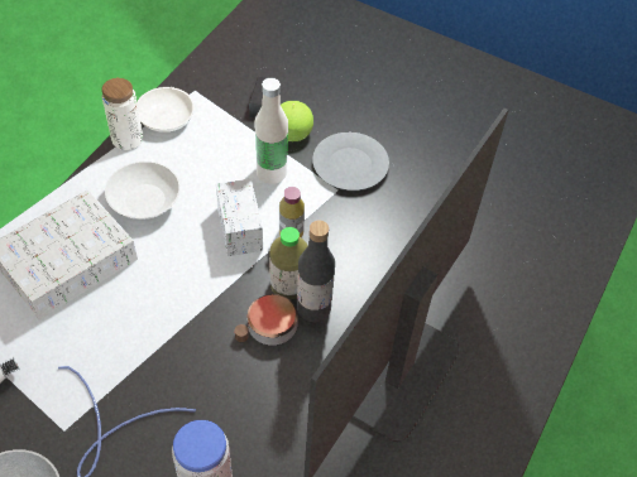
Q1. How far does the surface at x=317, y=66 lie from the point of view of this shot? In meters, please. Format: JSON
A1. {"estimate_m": 1.88}

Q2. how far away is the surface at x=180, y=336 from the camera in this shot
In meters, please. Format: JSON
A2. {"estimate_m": 1.48}

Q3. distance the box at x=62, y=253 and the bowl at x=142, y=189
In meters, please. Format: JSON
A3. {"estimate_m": 0.22}

